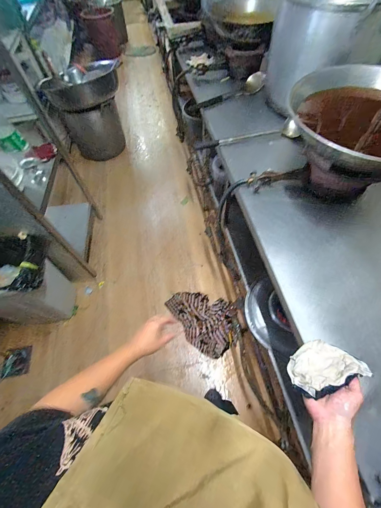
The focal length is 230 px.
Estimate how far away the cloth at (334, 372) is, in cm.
47.5
